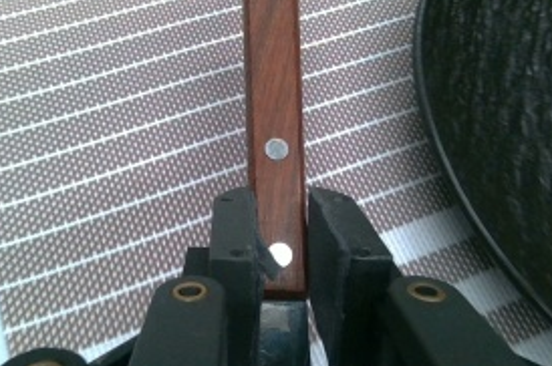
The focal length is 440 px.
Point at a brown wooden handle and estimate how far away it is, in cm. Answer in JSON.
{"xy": [272, 37], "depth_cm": 11.4}
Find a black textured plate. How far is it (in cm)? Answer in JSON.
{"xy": [538, 53], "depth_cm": 15.1}
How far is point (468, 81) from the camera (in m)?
0.139
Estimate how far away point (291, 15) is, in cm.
11.7
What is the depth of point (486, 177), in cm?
12.6
